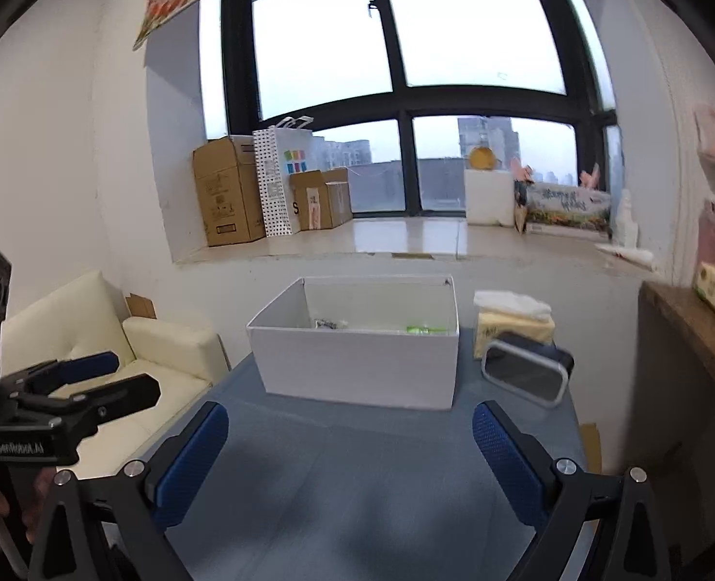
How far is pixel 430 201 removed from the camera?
44.24 inches

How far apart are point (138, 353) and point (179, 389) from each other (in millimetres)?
466

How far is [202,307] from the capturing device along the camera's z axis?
92.1 centimetres

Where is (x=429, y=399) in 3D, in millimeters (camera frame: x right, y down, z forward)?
(96, 140, 363)

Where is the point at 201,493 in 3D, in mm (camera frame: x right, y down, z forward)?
(-183, 233, 254)

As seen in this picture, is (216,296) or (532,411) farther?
(216,296)

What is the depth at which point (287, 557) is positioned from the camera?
188 millimetres

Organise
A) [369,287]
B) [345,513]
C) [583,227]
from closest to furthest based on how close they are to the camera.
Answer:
1. [345,513]
2. [369,287]
3. [583,227]

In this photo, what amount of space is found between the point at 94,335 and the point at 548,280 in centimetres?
155.8

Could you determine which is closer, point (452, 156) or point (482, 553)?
point (482, 553)

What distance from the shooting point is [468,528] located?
202 mm

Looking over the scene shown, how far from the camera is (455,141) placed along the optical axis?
39.21 inches

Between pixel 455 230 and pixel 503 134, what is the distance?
1.645ft

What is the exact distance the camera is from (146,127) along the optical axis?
2.343ft

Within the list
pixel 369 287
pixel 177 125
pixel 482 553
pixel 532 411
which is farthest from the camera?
pixel 177 125

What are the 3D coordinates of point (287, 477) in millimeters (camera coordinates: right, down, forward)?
(-80, 211, 283)

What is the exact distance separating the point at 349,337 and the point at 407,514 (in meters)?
0.213

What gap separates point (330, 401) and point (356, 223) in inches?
30.29

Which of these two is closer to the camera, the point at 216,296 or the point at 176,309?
the point at 216,296

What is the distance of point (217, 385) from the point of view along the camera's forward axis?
45.7 cm

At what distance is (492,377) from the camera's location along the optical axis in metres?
0.400

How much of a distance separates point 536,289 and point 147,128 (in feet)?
4.019

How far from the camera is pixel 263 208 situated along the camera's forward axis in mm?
992
